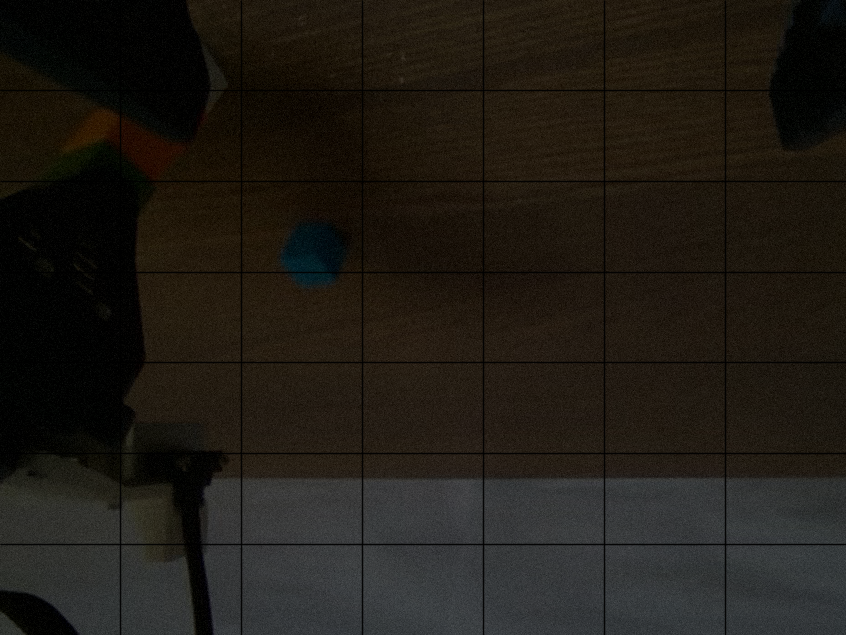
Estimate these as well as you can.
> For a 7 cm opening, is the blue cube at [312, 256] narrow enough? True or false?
True.
